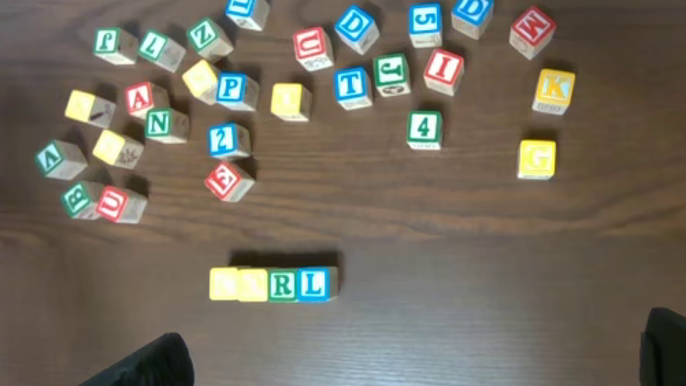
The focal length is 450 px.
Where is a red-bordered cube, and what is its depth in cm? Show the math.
Pixel: (533, 30)
Edges: (516, 20), (547, 45)
Size in the image = √((547 − 516)² + (45 − 20)²) = 40 px
Actual size ≈ 3.7 cm
Distance = focal length × actual size ÷ size in the image = 450 × 3.7 ÷ 40 = 41.6 cm
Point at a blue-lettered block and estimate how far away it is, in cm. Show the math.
Pixel: (229, 136)
Edges: (208, 141), (249, 141)
Size in the image = 249 − 208 = 41 px
Actual size ≈ 4.0 cm
Distance = focal length × actual size ÷ size in the image = 450 × 4.0 ÷ 41 = 43.9 cm
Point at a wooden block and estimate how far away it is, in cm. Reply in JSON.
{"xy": [60, 162], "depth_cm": 47.4}
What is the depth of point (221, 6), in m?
0.497
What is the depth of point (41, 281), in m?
0.498
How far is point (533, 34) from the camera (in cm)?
40.6
